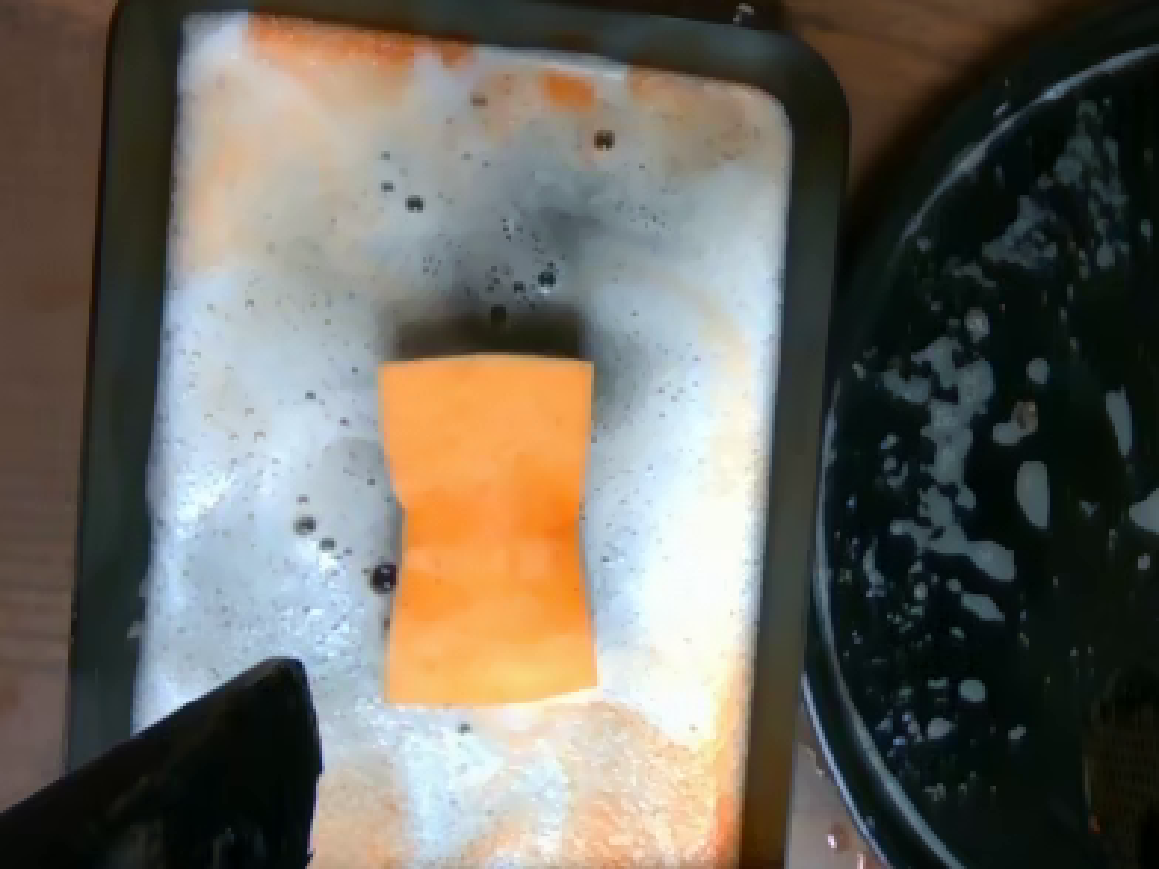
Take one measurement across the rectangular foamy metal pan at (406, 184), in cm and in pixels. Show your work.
Physical size ≈ 19.4 cm
Edge pixels: (88, 413), (813, 475)
Apparent size = √((813 − 88)² + (475 − 413)²) = 728 px
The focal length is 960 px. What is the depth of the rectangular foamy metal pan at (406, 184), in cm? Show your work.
Distance from the camera = focal length × physical size / apparent size = 960 × 19.4 / 728 = 25.6 cm
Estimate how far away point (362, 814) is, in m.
0.27
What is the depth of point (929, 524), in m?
0.30
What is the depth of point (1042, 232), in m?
0.30
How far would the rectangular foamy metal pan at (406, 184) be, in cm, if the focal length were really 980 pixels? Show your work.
Distance from the camera = focal length × physical size / apparent size = 980 × 19.4 / 728 = 26.1 cm
